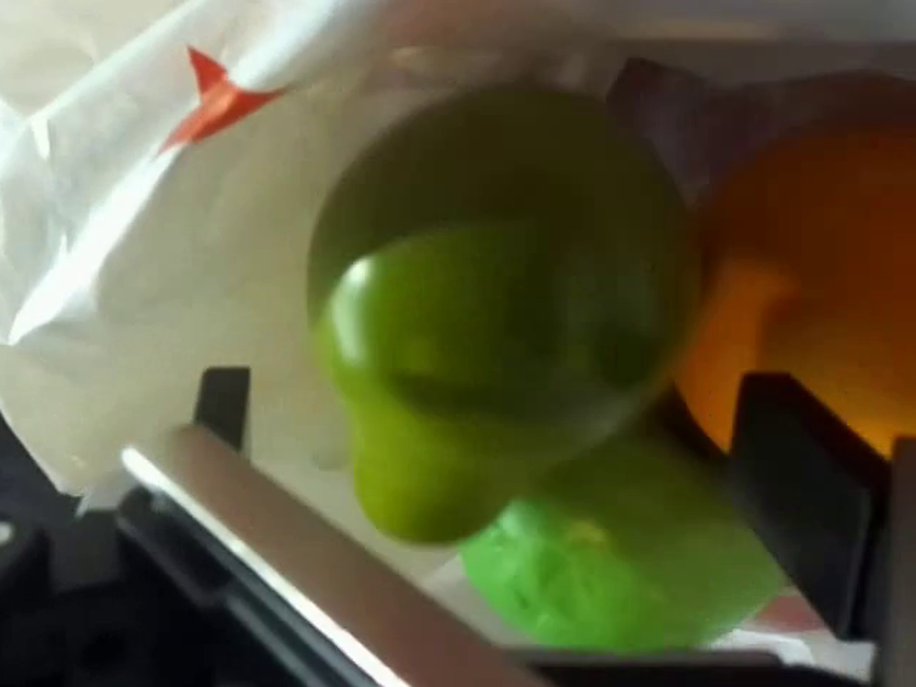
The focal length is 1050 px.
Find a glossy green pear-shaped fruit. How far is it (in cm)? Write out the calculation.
Position in the image: (503, 259)
Edges: (342, 397), (659, 167)
Apparent size = sqrt((659 - 342)**2 + (397 - 167)**2) = 392 px
Actual size ~ 6.0 cm
Depth = focal length * actual size / apparent size = 1050 * 6.0 / 392 = 16.1 cm
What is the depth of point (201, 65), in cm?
16.2
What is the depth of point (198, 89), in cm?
16.4
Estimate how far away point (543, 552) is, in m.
0.21
